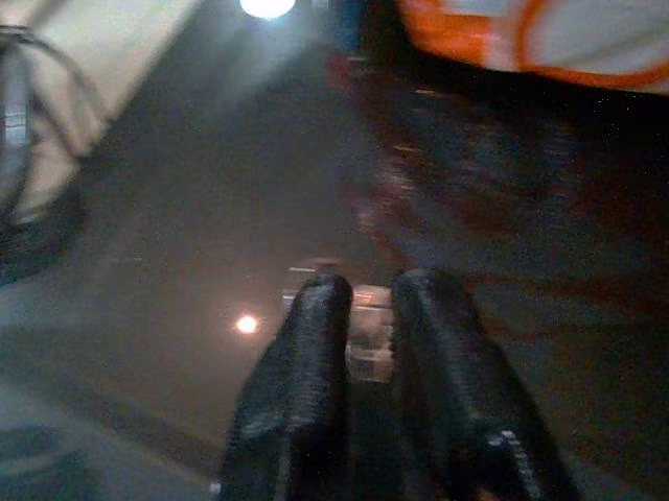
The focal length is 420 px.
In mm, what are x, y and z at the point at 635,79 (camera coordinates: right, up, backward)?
(100, 56, -139)

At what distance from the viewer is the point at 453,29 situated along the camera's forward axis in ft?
0.498

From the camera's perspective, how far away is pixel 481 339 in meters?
0.070

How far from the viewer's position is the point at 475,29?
14.7 cm

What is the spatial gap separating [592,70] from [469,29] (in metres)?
0.043

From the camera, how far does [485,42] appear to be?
0.148 m

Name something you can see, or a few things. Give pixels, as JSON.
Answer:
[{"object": "keys", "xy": [368, 340]}]

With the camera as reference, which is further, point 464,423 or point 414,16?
point 414,16

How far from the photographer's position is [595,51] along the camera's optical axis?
0.135 m

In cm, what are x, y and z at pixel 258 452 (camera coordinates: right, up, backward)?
(-1.0, -2.8, -5.7)

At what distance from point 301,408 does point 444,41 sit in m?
0.146

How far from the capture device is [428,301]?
0.083 m

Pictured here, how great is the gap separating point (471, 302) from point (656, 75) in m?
0.115

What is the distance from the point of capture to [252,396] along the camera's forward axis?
2.59 inches

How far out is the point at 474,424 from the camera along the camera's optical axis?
5.8cm
